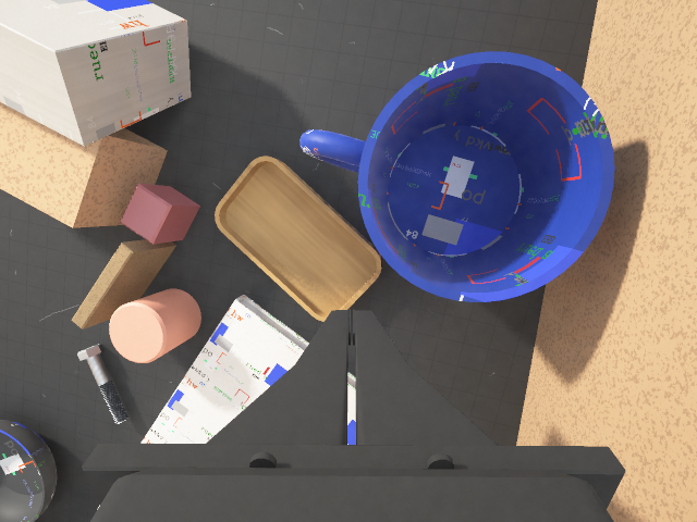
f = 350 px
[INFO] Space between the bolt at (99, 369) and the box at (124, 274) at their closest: 3.2 cm
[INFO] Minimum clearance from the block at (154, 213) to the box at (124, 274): 0.4 cm
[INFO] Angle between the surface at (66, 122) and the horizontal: 36°
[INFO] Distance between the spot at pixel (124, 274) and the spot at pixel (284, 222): 9.1 cm
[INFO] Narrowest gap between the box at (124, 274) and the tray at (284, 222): 3.5 cm
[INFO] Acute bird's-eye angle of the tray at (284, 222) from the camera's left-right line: 42°
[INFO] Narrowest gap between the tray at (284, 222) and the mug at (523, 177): 1.2 cm
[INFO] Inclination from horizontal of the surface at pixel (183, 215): 90°
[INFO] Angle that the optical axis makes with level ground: 78°
